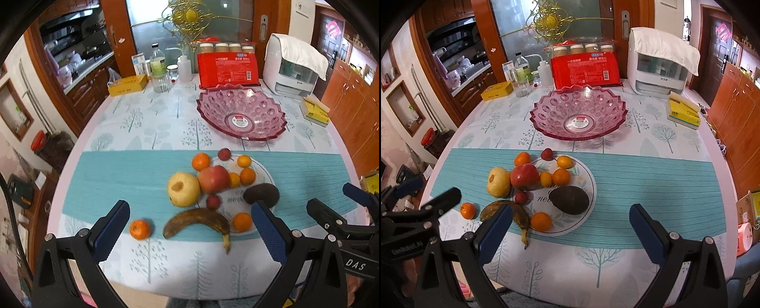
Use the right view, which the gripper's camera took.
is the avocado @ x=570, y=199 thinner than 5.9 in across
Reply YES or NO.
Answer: YES
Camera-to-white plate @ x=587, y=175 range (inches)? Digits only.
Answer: 13.3
